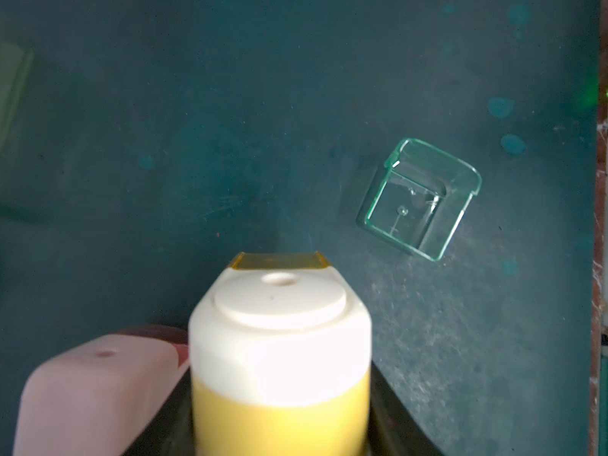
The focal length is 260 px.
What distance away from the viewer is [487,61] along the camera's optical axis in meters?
0.208

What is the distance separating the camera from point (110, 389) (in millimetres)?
110

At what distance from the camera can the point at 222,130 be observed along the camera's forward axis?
0.199 metres

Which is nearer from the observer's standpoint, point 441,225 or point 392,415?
point 392,415

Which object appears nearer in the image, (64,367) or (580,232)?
(64,367)

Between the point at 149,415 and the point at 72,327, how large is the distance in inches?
4.58

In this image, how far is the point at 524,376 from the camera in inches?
7.19

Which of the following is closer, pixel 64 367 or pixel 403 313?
pixel 64 367

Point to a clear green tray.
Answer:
(419,199)

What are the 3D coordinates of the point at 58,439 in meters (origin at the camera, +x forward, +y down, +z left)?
(0.104, 0.085, 0.105)

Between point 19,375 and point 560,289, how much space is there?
392mm

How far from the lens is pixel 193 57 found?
0.206m

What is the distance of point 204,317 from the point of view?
6.7 centimetres

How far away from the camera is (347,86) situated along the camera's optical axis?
20.4cm

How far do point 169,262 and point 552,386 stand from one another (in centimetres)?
27.5

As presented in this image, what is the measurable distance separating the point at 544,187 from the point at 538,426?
15.1 centimetres

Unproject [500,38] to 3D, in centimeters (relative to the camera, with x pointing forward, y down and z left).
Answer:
(21.0, -14.1, -15.5)

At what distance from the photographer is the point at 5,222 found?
7.49 inches
